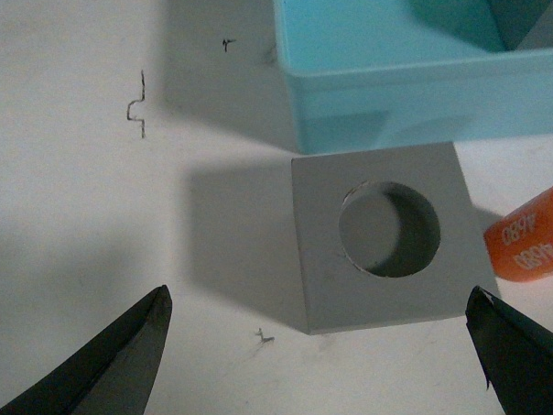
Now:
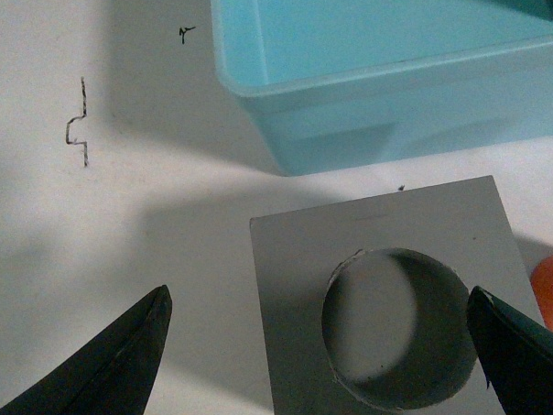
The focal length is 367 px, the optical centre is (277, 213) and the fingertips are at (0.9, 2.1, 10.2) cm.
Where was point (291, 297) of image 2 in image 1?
[318, 207]
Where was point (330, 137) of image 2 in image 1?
[343, 118]
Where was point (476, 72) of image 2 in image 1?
[452, 75]
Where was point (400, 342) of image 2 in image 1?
[388, 246]
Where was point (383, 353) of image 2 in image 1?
[377, 252]
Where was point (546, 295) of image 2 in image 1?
[492, 244]
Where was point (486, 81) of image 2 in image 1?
[458, 82]
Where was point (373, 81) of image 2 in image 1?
[380, 74]
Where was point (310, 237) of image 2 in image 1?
[332, 172]
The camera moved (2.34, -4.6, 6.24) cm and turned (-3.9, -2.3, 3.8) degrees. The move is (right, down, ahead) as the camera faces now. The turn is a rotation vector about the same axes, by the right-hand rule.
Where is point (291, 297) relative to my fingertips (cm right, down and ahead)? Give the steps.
Match in image 1: (318, 207)
Lens distortion: small
Corrected for the turn = (318, 207) rotated by (3.9, 2.3, -3.8) degrees = (332, 179)
Parallax in y = 179 - 297 = -118 px
Pixels from centre = 179 - 213 = -34 px
Depth = (focal length * move down - pixels from centre * move ahead) / parallax = (367 * (-4.6) - (-34) * 6.24) / (-118) = (-1688.2 - (-212.16)) / (-118) = -1476.04 / (-118) = 12.5 cm
Right of the camera = (x - centre x) * depth / focal length = (291 - 277) * 12.5 / 367 = 0.5 cm
Down from the camera = (y - centre y) * depth / focal length = (297 - 213) * 12.5 / 367 = 2.9 cm
Offset = (right, down, depth) - fingertips = (0.5, 2.9, 12.5) - (0.9, 2.1, 10.2) = (-0.4, 0.8, 2.3) cm
Between the fingers? no
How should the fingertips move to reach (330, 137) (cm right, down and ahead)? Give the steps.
Match in image 1: (343, 118)
Lens distortion: small
Corrected for the turn = (343, 118) rotated by (3.9, 2.3, -3.8) degrees = (352, 85)
Parallax in y = 85 - 137 = -52 px
Pixels from centre = 85 - 213 = -128 px
Depth = (focal length * move down - pixels from centre * move ahead) / parallax = (367 * (-4.6) - (-128) * 6.24) / (-52) = (-1688.2 - (-798.72)) / (-52) = -889.48 / (-52) = 17.1 cm
Right of the camera = (x - centre x) * depth / focal length = (330 - 277) * 17.1 / 367 = 2.5 cm
Down from the camera = (y - centre y) * depth / focal length = (137 - 213) * 17.1 / 367 = -3.5 cm
Offset = (right, down, depth) - fingertips = (2.5, -3.5, 17.1) - (0.9, 2.1, 10.2) = (1.6, -5.6, 6.9) cm
Between the fingers? no
